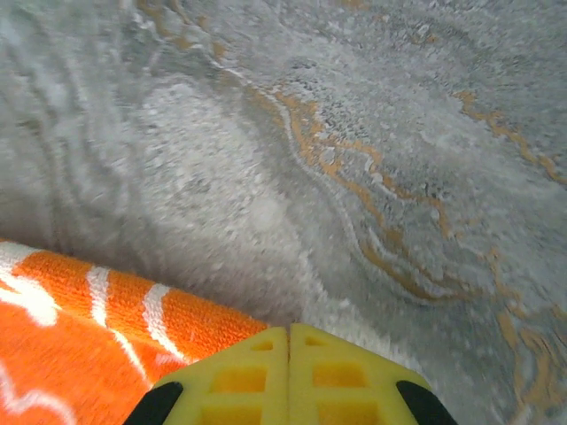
Input: Kindly provide the distance between the surface at (327, 217) and the surface at (102, 274). Report lengths in inches. Number only.
Output: 3.2
Input: Depth to the surface at (380, 273), please. Report lengths in inches. Number only.
Output: 4.3
Input: Now find how far the surface at (352, 194) is from the surface at (402, 370). Report lengths in inches. Number only.
Output: 2.2
